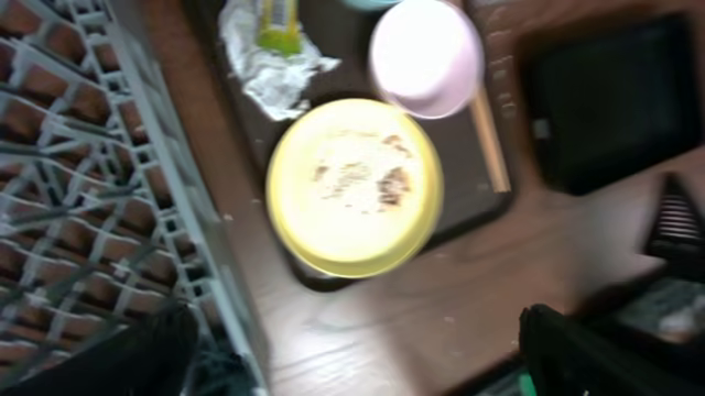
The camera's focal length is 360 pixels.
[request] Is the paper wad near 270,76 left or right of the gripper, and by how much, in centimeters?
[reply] left 8.0cm
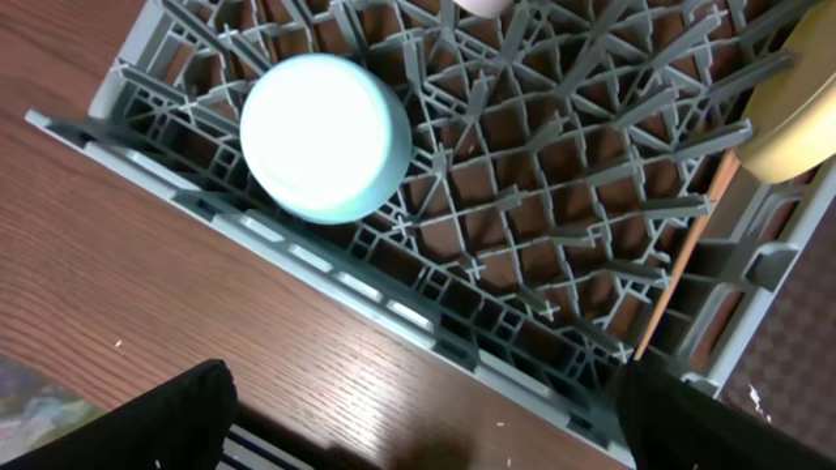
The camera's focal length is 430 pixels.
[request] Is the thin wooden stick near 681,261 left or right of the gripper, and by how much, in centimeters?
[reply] right 20.5cm
